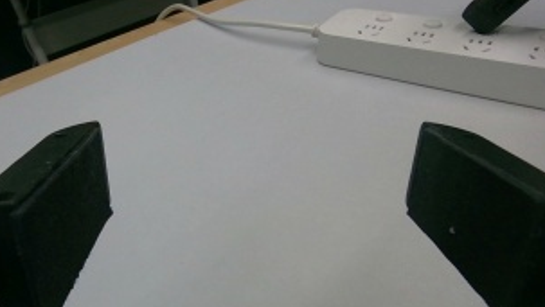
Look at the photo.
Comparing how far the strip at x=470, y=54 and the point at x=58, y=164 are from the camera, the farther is the strip at x=470, y=54.
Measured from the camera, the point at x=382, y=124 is 298 millimeters away.
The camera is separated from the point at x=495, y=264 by 83 millimeters.
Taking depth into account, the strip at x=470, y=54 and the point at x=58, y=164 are 308 millimeters apart.
